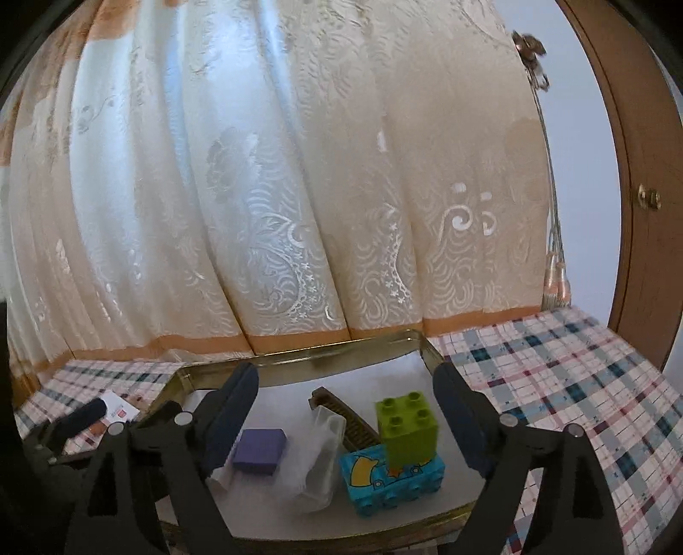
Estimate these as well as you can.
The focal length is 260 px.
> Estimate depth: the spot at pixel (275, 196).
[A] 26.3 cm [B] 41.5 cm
A
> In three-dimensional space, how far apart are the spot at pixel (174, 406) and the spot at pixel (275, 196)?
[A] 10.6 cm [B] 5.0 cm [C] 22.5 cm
C
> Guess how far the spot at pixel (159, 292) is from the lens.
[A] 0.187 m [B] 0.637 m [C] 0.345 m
C
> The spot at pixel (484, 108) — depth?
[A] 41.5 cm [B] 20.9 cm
B
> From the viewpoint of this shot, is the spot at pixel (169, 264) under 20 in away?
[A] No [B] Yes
B
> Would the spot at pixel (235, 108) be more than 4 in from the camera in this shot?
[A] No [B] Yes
B
